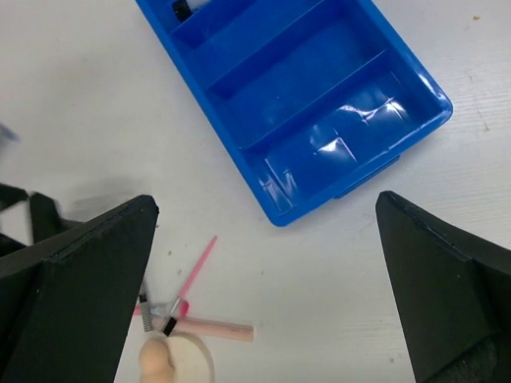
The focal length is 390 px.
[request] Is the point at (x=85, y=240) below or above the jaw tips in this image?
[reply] below
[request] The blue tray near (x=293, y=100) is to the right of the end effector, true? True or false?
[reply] true
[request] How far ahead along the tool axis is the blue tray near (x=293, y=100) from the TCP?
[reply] around 0.258 m
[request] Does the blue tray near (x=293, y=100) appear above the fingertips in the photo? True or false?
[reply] true
